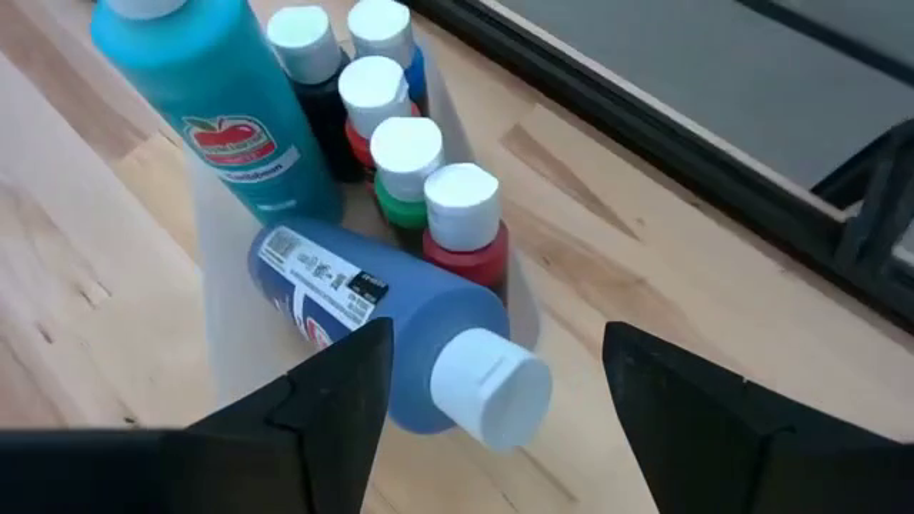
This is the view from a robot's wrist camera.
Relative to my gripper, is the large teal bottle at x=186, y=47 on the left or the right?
Left.
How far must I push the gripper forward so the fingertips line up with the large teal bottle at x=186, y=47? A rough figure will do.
Around 0.06 metres to go.
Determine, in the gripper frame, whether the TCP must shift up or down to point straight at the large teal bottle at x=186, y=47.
The gripper should go up.
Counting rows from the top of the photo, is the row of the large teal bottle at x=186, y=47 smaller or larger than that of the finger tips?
The row number is smaller for the large teal bottle at x=186, y=47.
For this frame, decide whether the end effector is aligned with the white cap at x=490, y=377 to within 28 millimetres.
Yes
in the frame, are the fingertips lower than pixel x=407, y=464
No.
